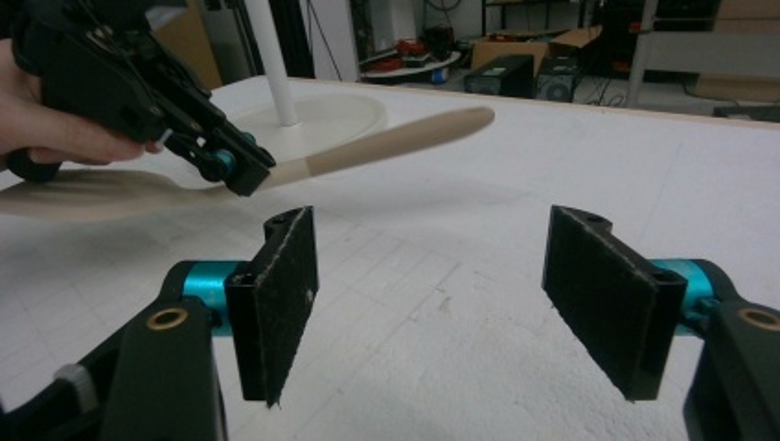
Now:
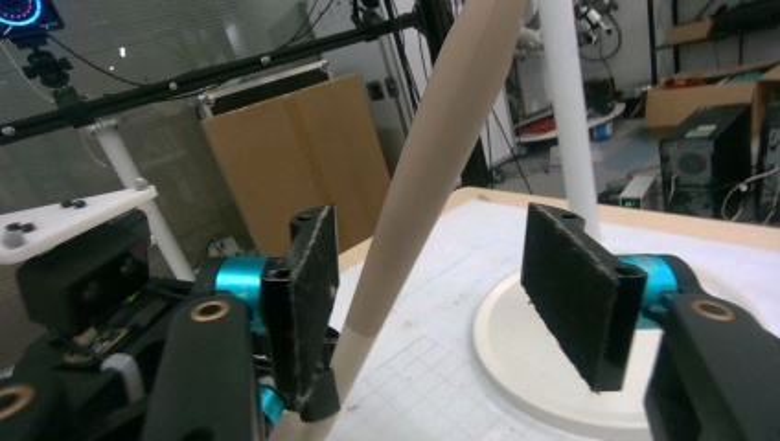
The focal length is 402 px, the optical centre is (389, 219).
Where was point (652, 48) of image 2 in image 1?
[483, 4]
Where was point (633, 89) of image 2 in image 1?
[468, 40]
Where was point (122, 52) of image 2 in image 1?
out of view
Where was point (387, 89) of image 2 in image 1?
[224, 0]
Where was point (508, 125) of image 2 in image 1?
[351, 57]
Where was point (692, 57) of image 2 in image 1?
[514, 18]
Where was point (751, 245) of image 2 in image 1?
[416, 91]
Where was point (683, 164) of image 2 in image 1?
hidden
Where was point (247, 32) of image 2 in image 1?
out of view
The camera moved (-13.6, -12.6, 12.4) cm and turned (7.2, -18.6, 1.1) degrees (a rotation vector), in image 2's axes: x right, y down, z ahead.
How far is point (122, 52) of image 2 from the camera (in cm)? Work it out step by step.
In image 1: out of view, so can't triangulate
Estimated depth: about 195.4 cm
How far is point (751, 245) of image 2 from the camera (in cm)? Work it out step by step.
In image 1: (416, 91)
Lens distortion: small
Without the rotation = (416, 91) rotated by (-7.2, 18.6, -1.1) degrees = (550, 136)
Shift in x = 550 - 751 = -201 px
Pixels from centre = 550 - 389 = 161 px
Depth = (focal length * move right - pixels from centre * move ahead) / shift = (402 * (-13.6) - 161 * 12.4) / (-201) = (-5467.2 - 1996.4) / (-201) = -7463.6 / (-201) = 37.1 cm
